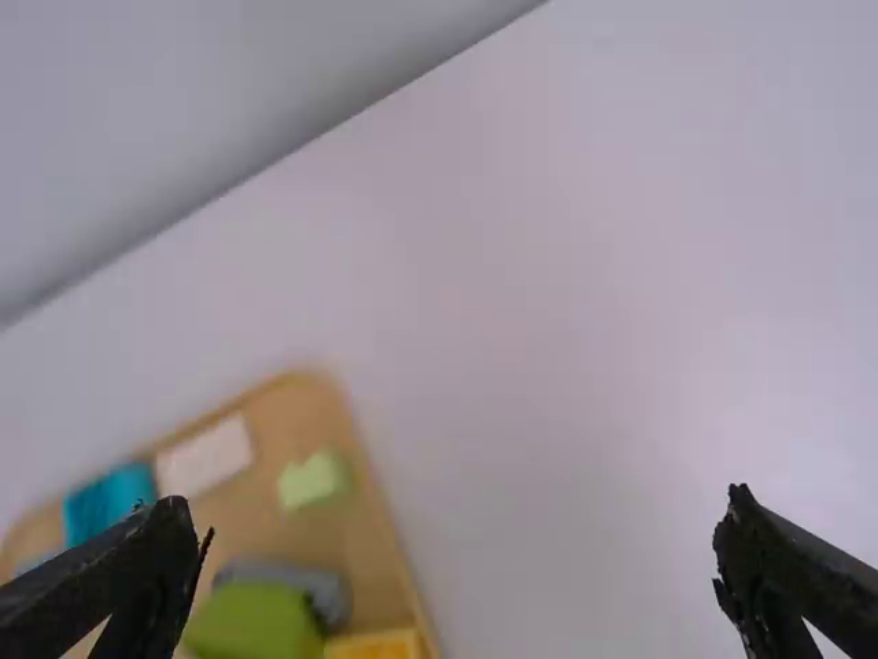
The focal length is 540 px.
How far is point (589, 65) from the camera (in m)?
0.340
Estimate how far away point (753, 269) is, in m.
0.286
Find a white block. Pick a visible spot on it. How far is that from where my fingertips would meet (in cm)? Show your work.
Where the fingertips would meet: at (453, 529), depth ≈ 9.5 cm
White block: at (206, 460), depth ≈ 33.8 cm
Ahead = object depth - fingertip depth = 33.8 - 9.5 = 24.3 cm
Right of the fingertips ≈ -15.6 cm
Down from the fingertips ≈ 4.5 cm
Distance = √(ahead² + right² + down²) = √(24.3² + (-15.6)² + 4.5²) = 29.2 cm
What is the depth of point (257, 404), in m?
0.343
